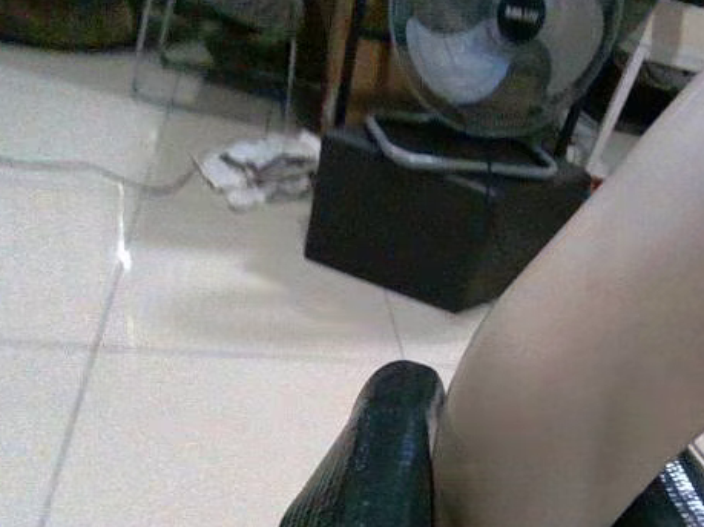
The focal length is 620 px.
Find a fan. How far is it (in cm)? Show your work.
Location: (502, 46)
Endpoints: (399, 58), (595, 74)
Apparent size = sqrt((595 - 399)^2 + (74 - 58)^2) = 197 px
Real size ≈ 37.7 cm
Distance = focal length * real size / apparent size = 620 * 37.7 / 197 = 118.6 cm
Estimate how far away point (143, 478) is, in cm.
83.2
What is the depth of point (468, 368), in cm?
6.9
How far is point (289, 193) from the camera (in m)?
1.491
